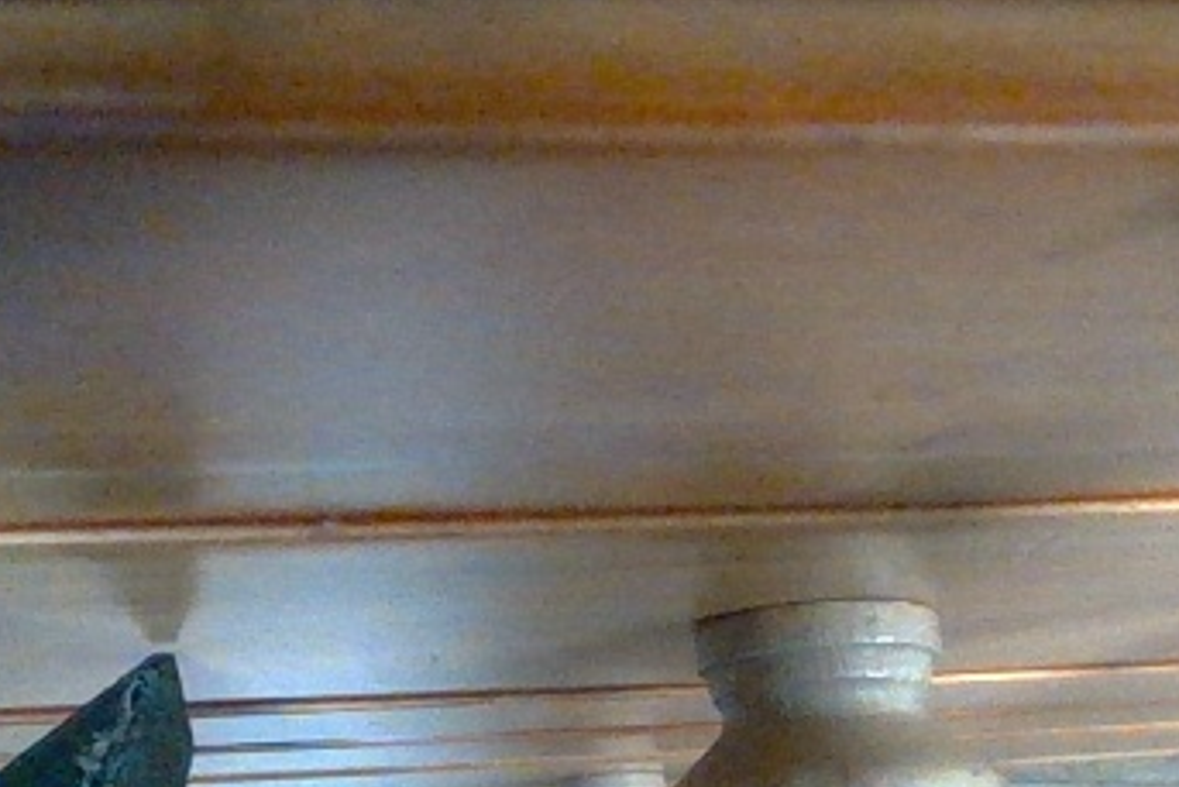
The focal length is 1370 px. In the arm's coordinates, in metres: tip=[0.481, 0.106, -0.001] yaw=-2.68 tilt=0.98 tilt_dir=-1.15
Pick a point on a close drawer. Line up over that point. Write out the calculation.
Close drawer: pixel (548, 335)
Going straight down, the gripper lands at: (721, 691)
Error right in the image ≈ -0.015 m
Error up in the image ≈ 0.004 m
Image right, in the arm's axes = (cos(yaw), sin(yaw)) = (cos(-2.68), sin(-2.68)) = (-0.895, -0.445)
Image up, in the arm's axes = (-sin(yaw), cos(yaw)) = (0.445, -0.895)
Move = error right * image right + error up * image up = -0.015 * (-0.895, -0.445) + 0.004 * (0.445, -0.895) = (0.015, 0.003) m
Target = tip + move = (0.481, 0.106) + (0.015, 0.003) = (0.496, 0.109) m
Distance to move = sqrt(0.015^2 + 0.003^2) = 0.015 m
Lined up before moving (within 0.02 m)? 0.015 < 0.02, so yes
